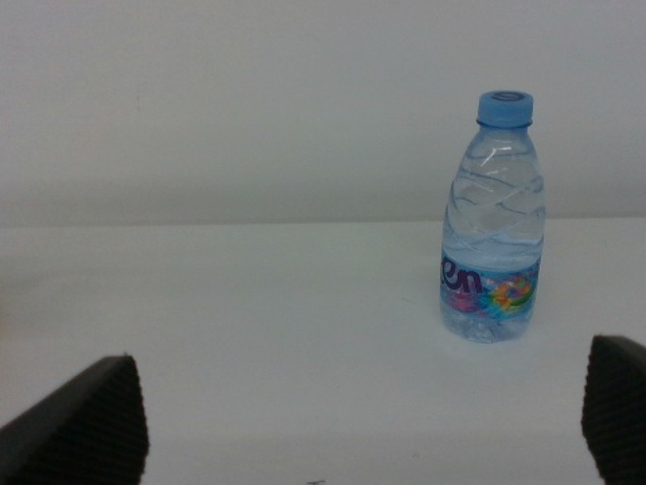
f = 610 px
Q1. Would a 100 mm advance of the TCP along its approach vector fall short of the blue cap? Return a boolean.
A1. true

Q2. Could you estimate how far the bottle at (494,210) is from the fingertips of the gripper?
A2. The bottle at (494,210) sits 273 mm from the gripper's fingertips.

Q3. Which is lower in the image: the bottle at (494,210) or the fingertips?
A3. The fingertips are lower in the image.

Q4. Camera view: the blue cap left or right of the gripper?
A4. Relative to my fingers, the blue cap is on my right.

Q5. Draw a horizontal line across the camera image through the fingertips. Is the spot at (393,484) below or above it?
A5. In the camera image, the spot at (393,484) is below the fingertips.

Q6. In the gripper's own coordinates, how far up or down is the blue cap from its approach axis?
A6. In the wrist camera image, the vertical offset of the blue cap from the gripper's pointing line is 26 mm up.

